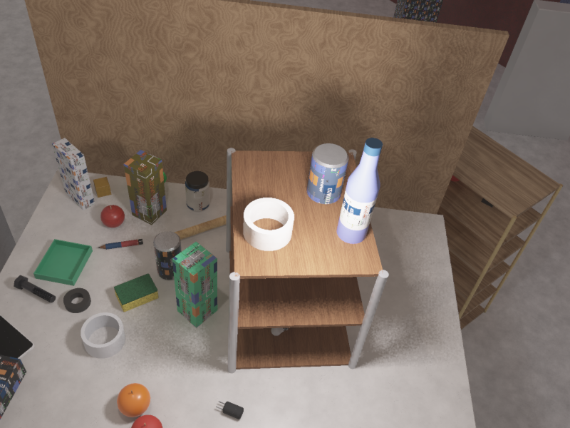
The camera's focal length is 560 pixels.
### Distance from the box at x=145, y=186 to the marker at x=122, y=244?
Approximately 0.6 ft.

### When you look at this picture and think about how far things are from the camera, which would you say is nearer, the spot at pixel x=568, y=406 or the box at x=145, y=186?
The box at x=145, y=186.

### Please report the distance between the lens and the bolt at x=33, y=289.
Approximately 4.5 ft.

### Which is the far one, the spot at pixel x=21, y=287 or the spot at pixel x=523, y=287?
The spot at pixel x=523, y=287.

